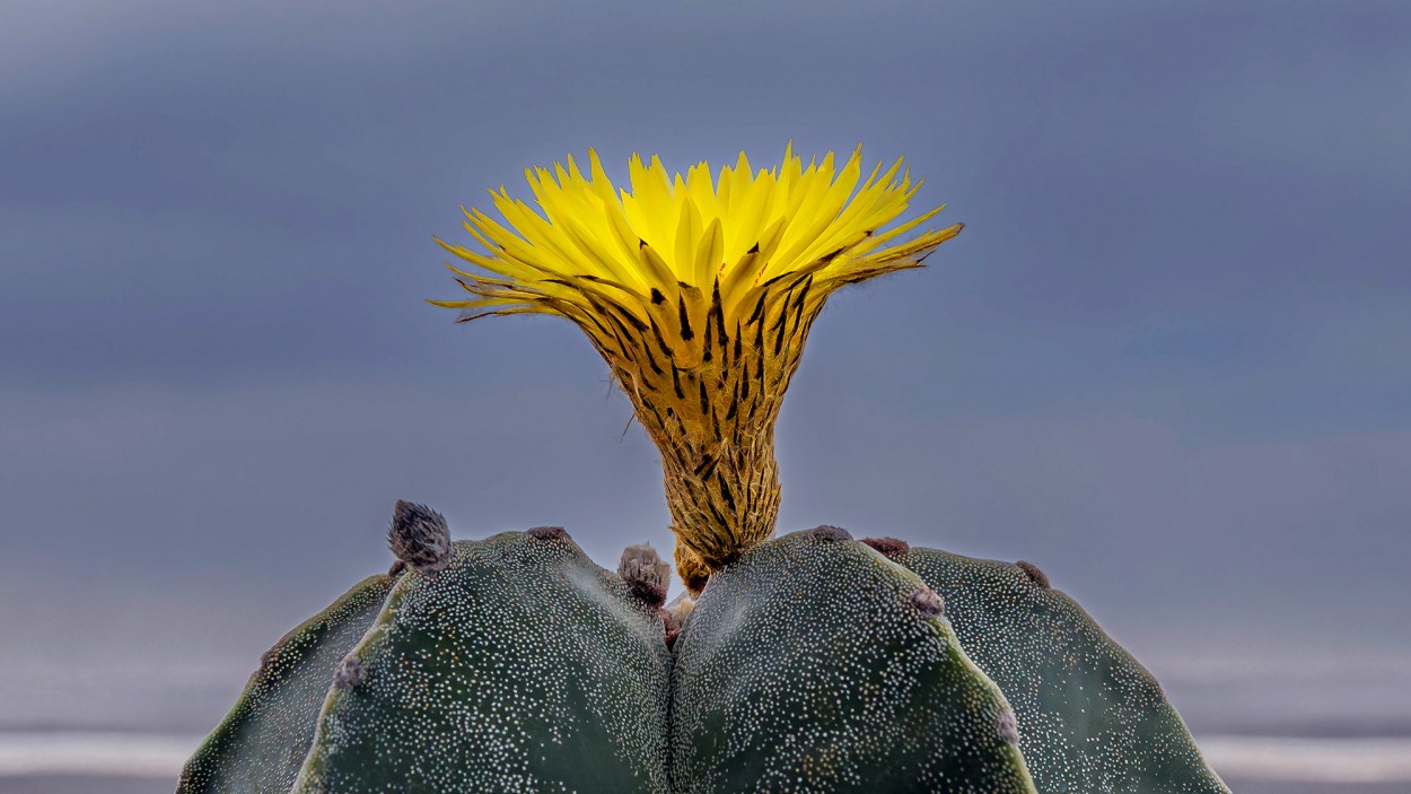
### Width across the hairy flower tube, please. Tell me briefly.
The span of the hairy flower tube from edge to edge is 44 mm.

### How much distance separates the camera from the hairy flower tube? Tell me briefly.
The camera is separated from the hairy flower tube by 163 mm.

